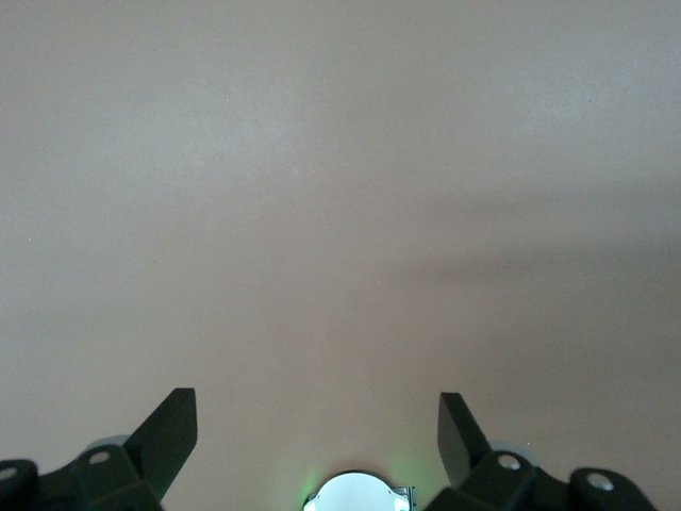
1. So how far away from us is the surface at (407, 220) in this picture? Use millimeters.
619 mm.
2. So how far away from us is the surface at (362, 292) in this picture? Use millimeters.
646 mm.
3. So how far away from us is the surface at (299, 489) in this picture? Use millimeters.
733 mm.
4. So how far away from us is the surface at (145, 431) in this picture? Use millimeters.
118 mm.
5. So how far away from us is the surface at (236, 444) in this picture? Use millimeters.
716 mm.
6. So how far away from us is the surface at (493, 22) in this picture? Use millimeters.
554 mm.
